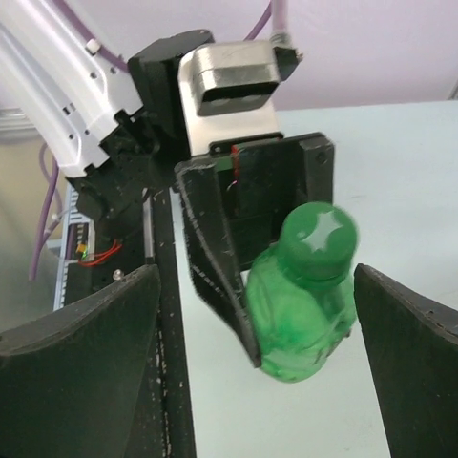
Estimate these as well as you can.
For horizontal centring in the photo, must the green cap at (318, 239) travel left or right? left
Answer left or right: which side of the hand is the green bottle on in the photo? right
